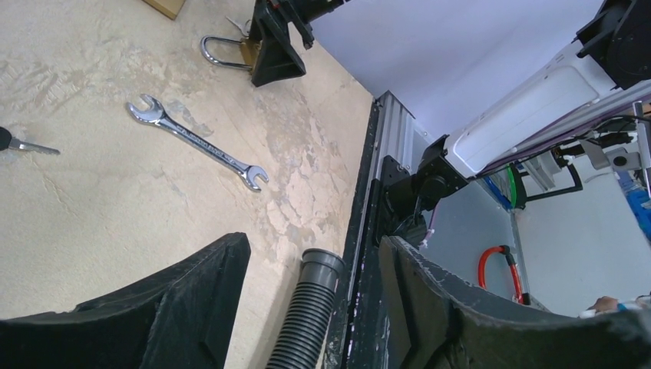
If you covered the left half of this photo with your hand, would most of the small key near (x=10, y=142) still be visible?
no

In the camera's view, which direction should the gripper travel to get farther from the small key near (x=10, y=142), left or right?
right

